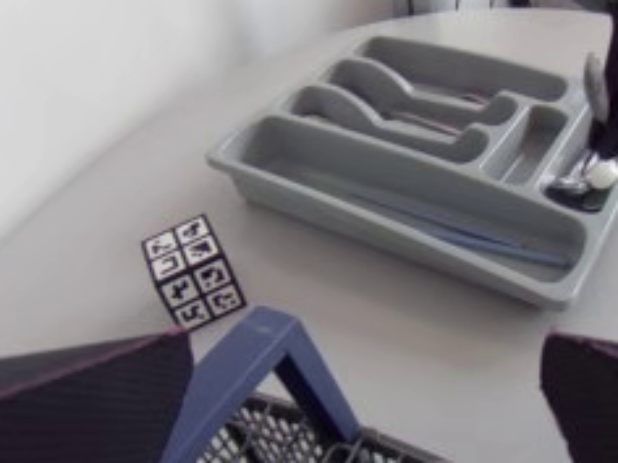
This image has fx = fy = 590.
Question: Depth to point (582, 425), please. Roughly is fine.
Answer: Approximately 9cm

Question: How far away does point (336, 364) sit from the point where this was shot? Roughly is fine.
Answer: Approximately 42cm

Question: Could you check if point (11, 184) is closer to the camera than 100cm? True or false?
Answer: True

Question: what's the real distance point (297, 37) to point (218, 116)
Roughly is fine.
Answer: Approximately 36cm

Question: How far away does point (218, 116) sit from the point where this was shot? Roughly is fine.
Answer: Approximately 75cm

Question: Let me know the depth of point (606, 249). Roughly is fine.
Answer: Approximately 44cm

